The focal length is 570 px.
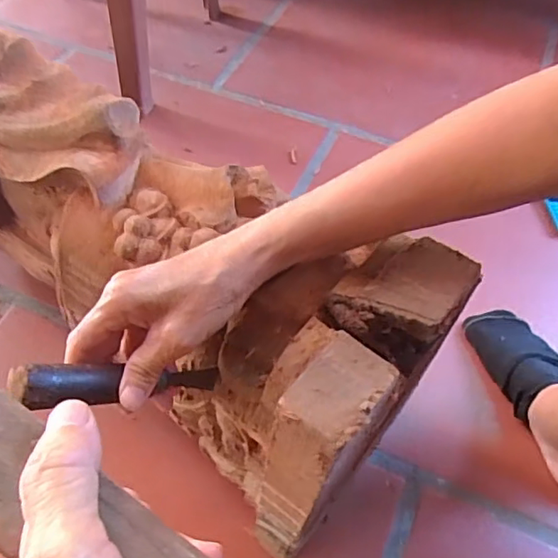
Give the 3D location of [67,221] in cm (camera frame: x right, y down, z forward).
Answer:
(-17.7, -4.8, 46.3)

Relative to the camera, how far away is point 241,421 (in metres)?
0.399

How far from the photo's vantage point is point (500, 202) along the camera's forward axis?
0.367 m

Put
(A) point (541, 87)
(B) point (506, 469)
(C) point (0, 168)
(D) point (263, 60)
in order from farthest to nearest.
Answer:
(D) point (263, 60) → (B) point (506, 469) → (C) point (0, 168) → (A) point (541, 87)

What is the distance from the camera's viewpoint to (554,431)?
58.8cm

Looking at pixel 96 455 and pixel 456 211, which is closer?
pixel 96 455

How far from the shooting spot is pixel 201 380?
405mm

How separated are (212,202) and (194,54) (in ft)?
2.380

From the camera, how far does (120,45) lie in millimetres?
867

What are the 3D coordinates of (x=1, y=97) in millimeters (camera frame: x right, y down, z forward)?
(-259, -170, 519)

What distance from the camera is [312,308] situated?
1.235 feet

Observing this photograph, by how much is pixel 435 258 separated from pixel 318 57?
0.834 metres

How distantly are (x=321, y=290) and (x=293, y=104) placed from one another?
27.91 inches

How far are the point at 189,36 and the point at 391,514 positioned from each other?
92.3 centimetres

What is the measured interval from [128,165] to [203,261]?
0.192 metres

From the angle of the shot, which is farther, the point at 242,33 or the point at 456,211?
the point at 242,33

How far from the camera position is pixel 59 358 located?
0.670 meters

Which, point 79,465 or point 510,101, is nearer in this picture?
point 79,465

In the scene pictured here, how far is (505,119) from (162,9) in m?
1.102

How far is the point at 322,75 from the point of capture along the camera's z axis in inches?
42.70

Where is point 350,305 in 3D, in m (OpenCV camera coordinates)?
(0.045, 0.017, 0.364)

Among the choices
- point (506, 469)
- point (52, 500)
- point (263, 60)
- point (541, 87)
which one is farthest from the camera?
point (263, 60)

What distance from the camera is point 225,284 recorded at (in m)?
0.335
